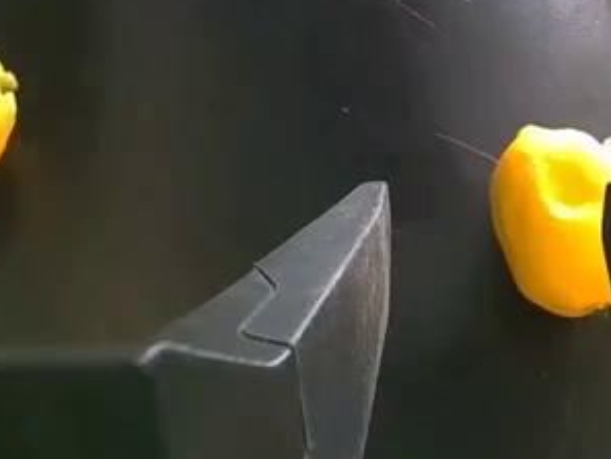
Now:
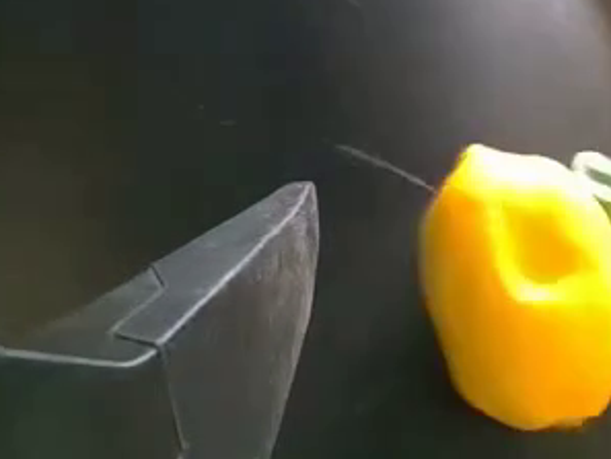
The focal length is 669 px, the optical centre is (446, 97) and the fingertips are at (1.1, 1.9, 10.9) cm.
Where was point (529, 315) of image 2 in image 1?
[565, 228]
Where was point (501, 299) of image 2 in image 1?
[545, 220]
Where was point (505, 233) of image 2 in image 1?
[546, 177]
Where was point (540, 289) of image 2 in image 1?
[571, 210]
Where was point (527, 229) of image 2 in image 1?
[561, 173]
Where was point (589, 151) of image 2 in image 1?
out of view
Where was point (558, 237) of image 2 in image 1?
[584, 177]
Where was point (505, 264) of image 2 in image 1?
[547, 196]
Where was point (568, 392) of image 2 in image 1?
[593, 285]
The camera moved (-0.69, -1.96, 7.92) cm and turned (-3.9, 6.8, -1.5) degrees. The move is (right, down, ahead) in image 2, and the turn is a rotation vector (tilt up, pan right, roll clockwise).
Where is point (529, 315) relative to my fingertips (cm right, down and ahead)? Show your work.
Same point in image 1: (565, 228)
Lens distortion: small
With the camera's turn undone = (565, 228) rotated by (3.9, -6.8, 1.5) degrees = (481, 182)
Disparity in y = 182 - 315 = -133 px
Pixels from centre = 182 - 97 = 85 px
Depth = (focal length * move down - pixels from centre * move ahead) / disparity = (669 * (-1.96) - 85 * 7.92) / (-133) = (-1311.24 - 673.2) / (-133) = -1984.44 / (-133) = 14.9 cm
Right of the camera = (x - centre x) * depth / focal length = (529 - 446) * 14.9 / 669 = 1.8 cm
Down from the camera = (y - centre y) * depth / focal length = (315 - 97) * 14.9 / 669 = 4.9 cm
From the fingertips = (right, down, depth) - fingertips = (1.8, 4.9, 14.9) - (1.1, 1.9, 10.9) = (0.7, 3.0, 4.0) cm
Between the fingers? no
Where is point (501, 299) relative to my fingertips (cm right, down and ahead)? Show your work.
Same point in image 1: (545, 220)
Lens distortion: small
With the camera's turn undone = (545, 220) rotated by (3.9, -6.8, 1.5) degrees = (462, 174)
Disparity in y = 174 - 299 = -125 px
Pixels from centre = 174 - 97 = 77 px
Depth = (focal length * move down - pixels from centre * move ahead) / disparity = (669 * (-1.96) - 77 * 7.92) / (-125) = (-1311.24 - 609.84) / (-125) = -1921.08 / (-125) = 15.4 cm
Right of the camera = (x - centre x) * depth / focal length = (501 - 446) * 15.4 / 669 = 1.3 cm
Down from the camera = (y - centre y) * depth / focal length = (299 - 97) * 15.4 / 669 = 4.6 cm
From the fingertips = (right, down, depth) - fingertips = (1.3, 4.6, 15.4) - (1.1, 1.9, 10.9) = (0.2, 2.7, 4.5) cm
Between the fingers? no
